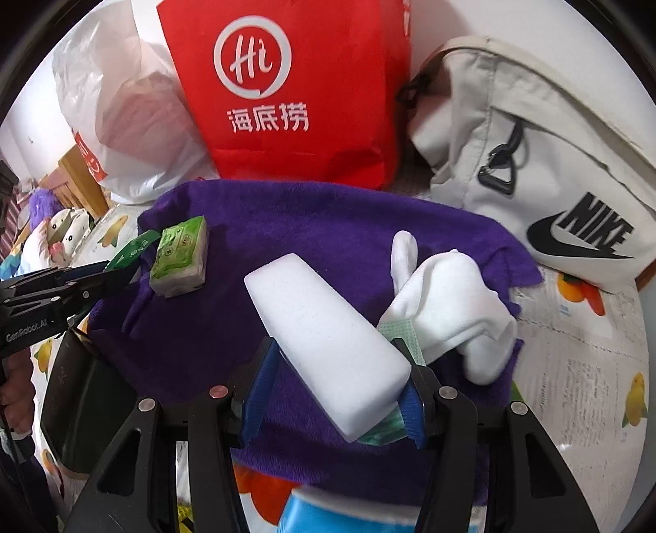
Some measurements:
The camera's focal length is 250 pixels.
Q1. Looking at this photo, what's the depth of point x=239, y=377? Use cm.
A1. I'd say 8.2 cm.

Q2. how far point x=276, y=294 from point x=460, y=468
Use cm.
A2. I get 10.4 cm.

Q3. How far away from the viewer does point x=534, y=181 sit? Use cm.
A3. Close to 13.7 cm.

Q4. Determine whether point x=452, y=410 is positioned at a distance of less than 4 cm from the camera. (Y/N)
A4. N

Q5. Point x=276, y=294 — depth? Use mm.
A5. It's about 120 mm away.

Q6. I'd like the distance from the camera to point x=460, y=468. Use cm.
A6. That's 4.3 cm.

